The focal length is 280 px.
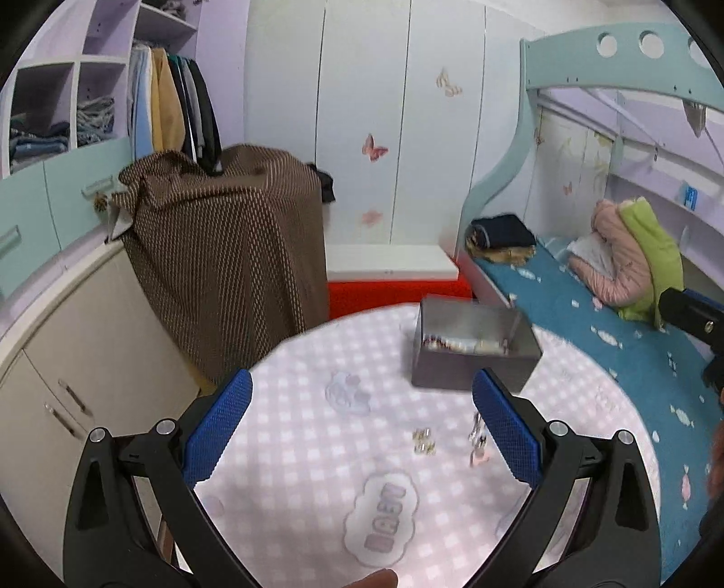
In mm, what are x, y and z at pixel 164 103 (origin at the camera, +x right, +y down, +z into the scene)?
(-658, -623, 581)

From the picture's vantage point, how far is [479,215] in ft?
4.463

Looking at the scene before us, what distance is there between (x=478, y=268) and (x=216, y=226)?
1.112 m

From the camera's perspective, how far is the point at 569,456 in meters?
0.049

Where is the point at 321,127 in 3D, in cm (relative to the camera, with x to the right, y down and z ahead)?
(-18.7, -75.1, 111.2)

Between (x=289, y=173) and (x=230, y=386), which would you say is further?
(x=289, y=173)

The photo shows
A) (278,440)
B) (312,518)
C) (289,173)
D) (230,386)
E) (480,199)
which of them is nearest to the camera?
(230,386)

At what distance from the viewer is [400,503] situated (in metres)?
0.189

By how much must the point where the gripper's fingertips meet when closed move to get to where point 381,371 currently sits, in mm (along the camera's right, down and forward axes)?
(23, 62, 197)

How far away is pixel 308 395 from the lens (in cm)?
29.2

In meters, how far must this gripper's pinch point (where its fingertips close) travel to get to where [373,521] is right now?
0.166

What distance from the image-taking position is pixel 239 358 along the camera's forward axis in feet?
2.498

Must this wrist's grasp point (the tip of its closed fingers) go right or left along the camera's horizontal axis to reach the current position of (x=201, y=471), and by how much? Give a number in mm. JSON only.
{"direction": "left", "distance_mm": 49}

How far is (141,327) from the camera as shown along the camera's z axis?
2.029 ft

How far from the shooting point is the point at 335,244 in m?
1.429

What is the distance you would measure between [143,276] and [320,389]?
0.687m

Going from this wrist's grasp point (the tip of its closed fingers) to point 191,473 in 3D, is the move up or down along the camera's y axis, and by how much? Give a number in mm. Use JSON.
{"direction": "down", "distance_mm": 18}

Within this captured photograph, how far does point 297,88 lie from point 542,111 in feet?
4.227

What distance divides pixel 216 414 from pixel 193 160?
1088mm

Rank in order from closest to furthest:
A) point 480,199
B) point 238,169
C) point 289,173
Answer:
point 289,173 < point 238,169 < point 480,199

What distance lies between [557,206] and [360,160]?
121.6cm

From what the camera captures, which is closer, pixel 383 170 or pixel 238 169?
pixel 238 169

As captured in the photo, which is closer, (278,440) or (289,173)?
(278,440)

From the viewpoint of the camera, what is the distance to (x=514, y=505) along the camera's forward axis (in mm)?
171

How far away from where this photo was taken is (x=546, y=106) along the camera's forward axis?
1008 mm

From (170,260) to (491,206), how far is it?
1470 mm

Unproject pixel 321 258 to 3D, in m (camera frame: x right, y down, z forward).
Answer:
(-0.152, -0.122, 1.029)
